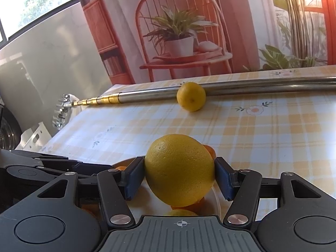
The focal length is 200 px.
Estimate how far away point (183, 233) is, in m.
0.052
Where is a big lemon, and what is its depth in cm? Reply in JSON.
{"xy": [179, 169], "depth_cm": 11.4}
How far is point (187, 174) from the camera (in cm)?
11.4
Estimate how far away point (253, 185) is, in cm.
8.0
